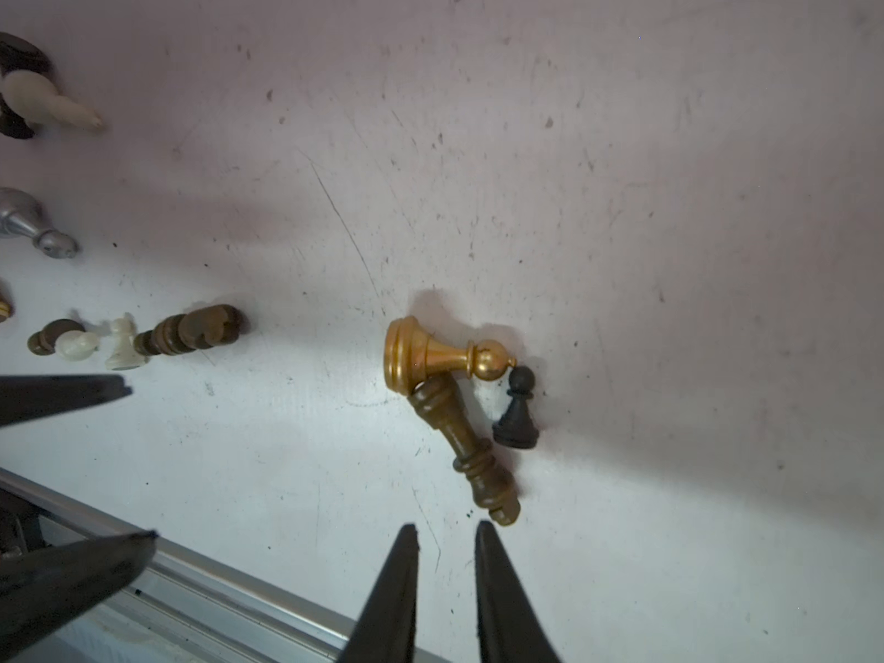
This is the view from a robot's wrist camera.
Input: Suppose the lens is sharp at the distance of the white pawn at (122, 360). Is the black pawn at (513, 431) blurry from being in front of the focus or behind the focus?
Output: in front of the focus
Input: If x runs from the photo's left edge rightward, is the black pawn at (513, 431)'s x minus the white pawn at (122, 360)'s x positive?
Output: yes
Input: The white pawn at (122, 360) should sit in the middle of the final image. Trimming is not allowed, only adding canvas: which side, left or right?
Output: left
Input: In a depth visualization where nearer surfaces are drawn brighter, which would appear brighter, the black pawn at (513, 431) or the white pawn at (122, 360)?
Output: the black pawn
